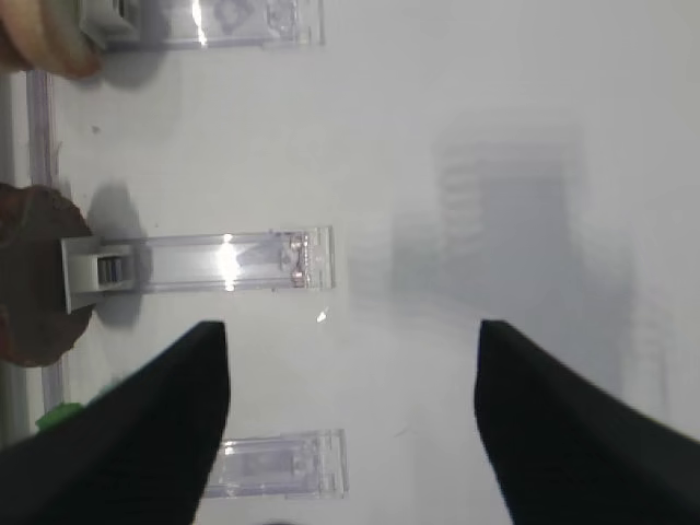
Input: What's the camera depth reading for the spot at column 287, row 439 (millimeters)? Leave out the unit.
Output: 327
Input: In this photo, does the spot at column 556, row 151 lie less than 600 millimetres from the point the shot was taken from?
Output: yes
Input: What is the depth value of the spot at column 257, row 410 (millimeters)? Leave out the unit.
Output: 327
Input: Measure how far the spot at column 556, row 151 and the spot at column 617, row 60 are from each other. [millimeters] Leave out the unit.
Output: 63
Input: How far off is the spot at column 617, row 60 from whoever took this picture (millimeters)? Leave out the unit.
Output: 316
Input: If I'm looking through this camera, how far away is the spot at column 426, row 195 (millimeters)? Leave out the unit.
Output: 321
